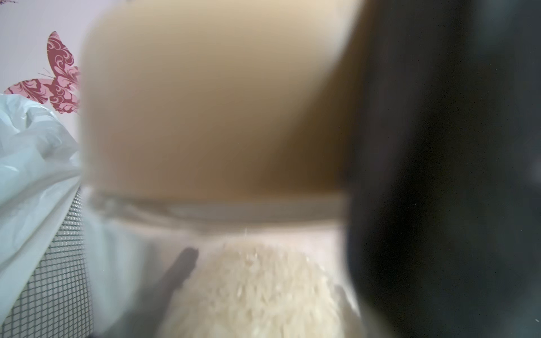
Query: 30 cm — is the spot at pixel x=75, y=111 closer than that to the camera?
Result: No.
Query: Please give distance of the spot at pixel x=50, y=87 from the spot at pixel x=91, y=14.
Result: 21.8 cm.
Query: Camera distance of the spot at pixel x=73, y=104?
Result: 51.3 cm.
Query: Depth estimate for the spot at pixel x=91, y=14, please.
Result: 51.5 cm.
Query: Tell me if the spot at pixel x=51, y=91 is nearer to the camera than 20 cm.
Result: No.
